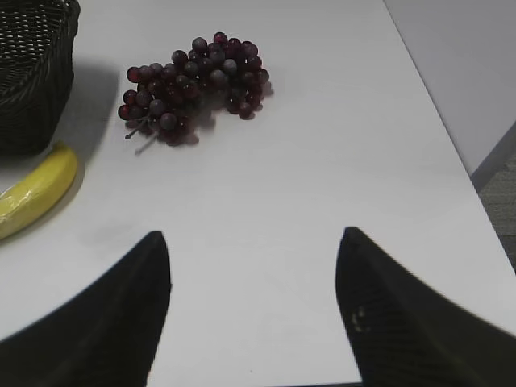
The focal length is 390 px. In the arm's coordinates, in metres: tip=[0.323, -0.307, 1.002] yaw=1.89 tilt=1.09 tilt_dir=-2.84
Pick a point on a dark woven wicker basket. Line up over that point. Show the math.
Dark woven wicker basket: at (38, 28)
Spot straight below the gripper: below the image
Error right in the image ≈ -0.227 m
Error up in the image ≈ 0.347 m
Image right, in the arm's axes = (cos(yaw), sin(yaw)) = (cos(1.89), sin(1.89)) = (-0.314, 0.949)
Image up, in the arm's axes = (-sin(yaw), cos(yaw)) = (-0.949, -0.314)
Move = error right × image right + error up × image up = -0.227 × (-0.314, 0.949) + 0.347 × (-0.949, -0.314) = (-0.258, -0.324) m
New position = tip + move = (0.323, -0.307) + (-0.258, -0.324) = (0.065, -0.631) m
Length of the move = √((-0.258)² + (-0.324)²) = 0.414 m
Lined up before moving (within 0.02 m)? 0.414 ≥ 0.02, so no
